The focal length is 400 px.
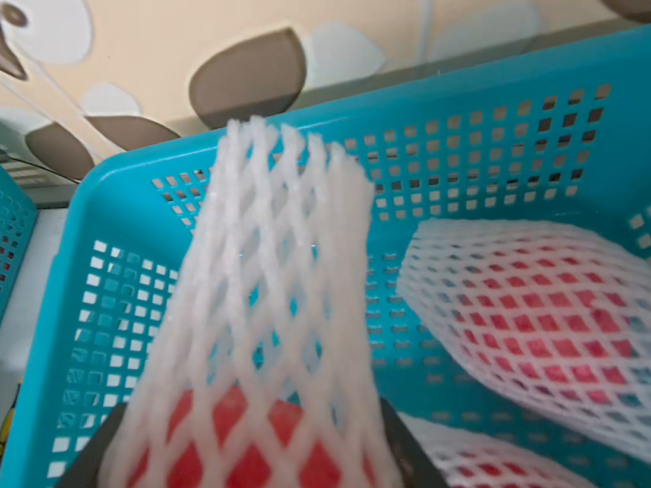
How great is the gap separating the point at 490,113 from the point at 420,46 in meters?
0.055

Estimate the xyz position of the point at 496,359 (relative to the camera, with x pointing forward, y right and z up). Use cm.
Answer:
(20.4, 7.3, -4.7)

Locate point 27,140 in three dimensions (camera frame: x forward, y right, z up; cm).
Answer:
(32.4, -28.2, 9.0)

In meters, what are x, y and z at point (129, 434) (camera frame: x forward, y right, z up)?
(0.067, -0.034, -0.031)

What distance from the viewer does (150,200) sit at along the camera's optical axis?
0.829 ft

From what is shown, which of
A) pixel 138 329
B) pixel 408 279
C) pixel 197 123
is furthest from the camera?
pixel 197 123

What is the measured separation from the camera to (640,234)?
25.7 centimetres

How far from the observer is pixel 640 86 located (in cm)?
20.4

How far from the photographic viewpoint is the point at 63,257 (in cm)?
21.5

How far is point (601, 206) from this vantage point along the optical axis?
10.58 inches

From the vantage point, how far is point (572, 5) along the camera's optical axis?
0.705ft

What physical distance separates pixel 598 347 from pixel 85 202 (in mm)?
267

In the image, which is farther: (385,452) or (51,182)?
(51,182)

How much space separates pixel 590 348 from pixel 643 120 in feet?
0.350

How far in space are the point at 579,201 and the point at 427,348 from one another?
0.392 feet

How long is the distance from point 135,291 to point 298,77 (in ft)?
0.572

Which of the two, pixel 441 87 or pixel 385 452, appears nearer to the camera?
pixel 385 452

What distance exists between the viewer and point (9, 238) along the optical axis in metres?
0.334

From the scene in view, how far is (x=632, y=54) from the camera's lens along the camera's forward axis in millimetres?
192

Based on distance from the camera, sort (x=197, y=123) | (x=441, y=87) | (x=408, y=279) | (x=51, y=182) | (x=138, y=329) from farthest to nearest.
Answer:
(x=51, y=182), (x=197, y=123), (x=138, y=329), (x=408, y=279), (x=441, y=87)

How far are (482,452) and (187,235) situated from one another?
8.27 inches

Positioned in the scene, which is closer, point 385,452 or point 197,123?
point 385,452

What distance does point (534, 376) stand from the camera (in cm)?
20.0
